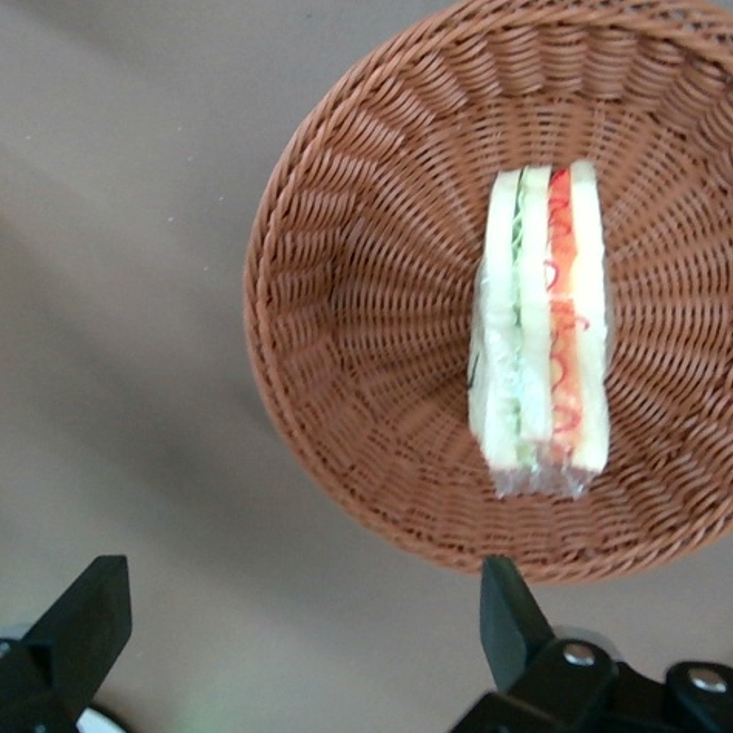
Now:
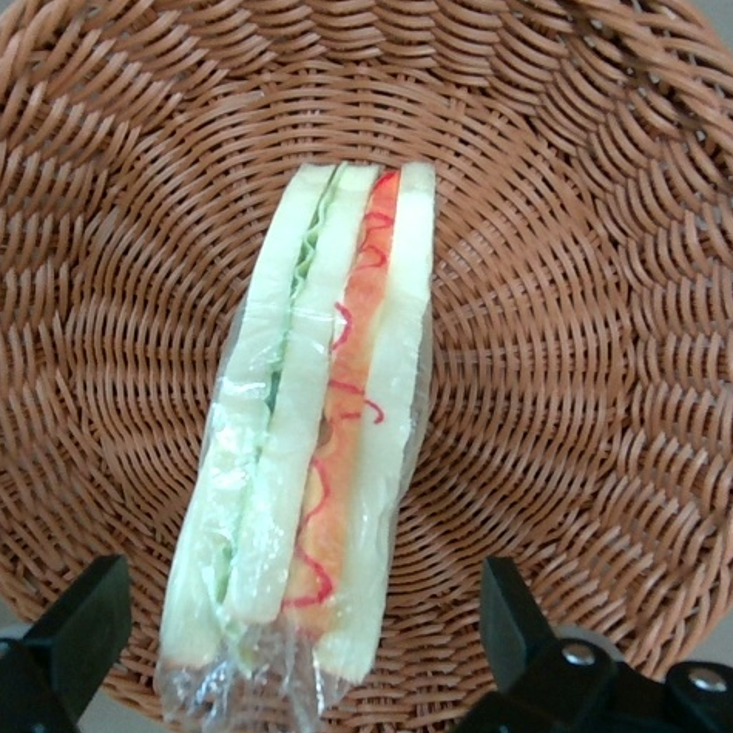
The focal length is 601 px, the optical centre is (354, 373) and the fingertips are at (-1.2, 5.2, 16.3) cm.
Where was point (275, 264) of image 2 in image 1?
[499, 242]
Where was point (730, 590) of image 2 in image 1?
out of view
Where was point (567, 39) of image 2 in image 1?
[679, 66]
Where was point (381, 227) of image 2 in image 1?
[561, 207]
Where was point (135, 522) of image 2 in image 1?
[386, 434]
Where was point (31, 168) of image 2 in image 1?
[317, 204]
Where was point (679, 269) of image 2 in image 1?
out of view
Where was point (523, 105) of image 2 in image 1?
[648, 106]
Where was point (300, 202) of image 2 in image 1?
[504, 200]
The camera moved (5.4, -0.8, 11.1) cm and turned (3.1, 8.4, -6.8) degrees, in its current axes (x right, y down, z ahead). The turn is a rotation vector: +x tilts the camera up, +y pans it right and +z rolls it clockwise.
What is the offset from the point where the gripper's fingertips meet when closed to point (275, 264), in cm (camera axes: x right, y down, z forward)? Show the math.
Match in image 1: (499, 242)
Lens distortion: small
With the camera's turn undone = (499, 242) rotated by (-3.1, -8.4, 6.8) degrees = (420, 291)
Parallax in x = 420 - 275 = 145 px
Pixels from centre = 420 - 354 = 66 px
Depth = (focal length * move right - pixels from centre * move ahead) / parallax = (601 * 5.4 - 66 * 11.1) / 145 = (3245.4 - 732.6) / 145 = 2512.8 / 145 = 17.3 cm
Right of the camera = (x - centre x) * depth / focal length = (275 - 354) * 17.3 / 601 = -2.3 cm
Down from the camera = (y - centre y) * depth / focal length = (264 - 373) * 17.3 / 601 = -3.1 cm
Offset = (right, down, depth) - fingertips = (-2.3, -3.1, 17.3) - (-1.2, 5.2, 16.3) = (-1.1, -8.3, 1.0) cm
Between the fingers? no
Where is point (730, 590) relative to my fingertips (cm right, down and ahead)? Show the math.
Match in image 1: out of view, so can't triangulate
Depth by eye: about 18.6 cm
Right of the camera: about 11.8 cm
Down from the camera: about 6.8 cm
Offset = (right, down, depth) - fingertips = (11.8, 6.8, 18.6) - (-1.2, 5.2, 16.3) = (13.0, 1.6, 2.3) cm
Between the fingers? no
